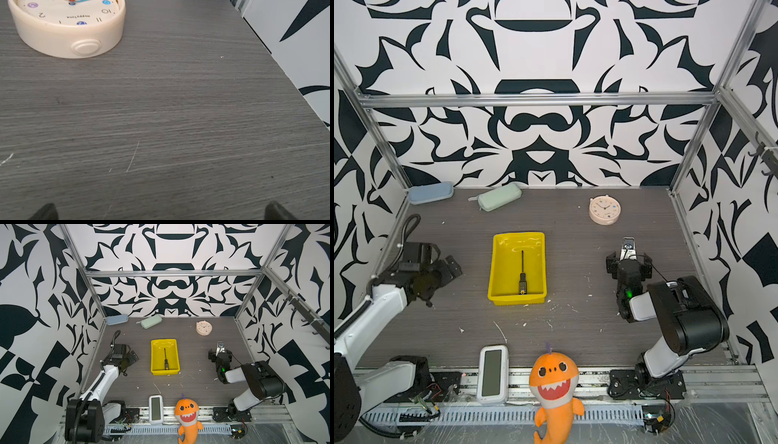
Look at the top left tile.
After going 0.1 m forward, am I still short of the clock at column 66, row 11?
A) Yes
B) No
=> A
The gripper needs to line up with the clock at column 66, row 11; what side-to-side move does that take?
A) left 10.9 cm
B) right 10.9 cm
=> A
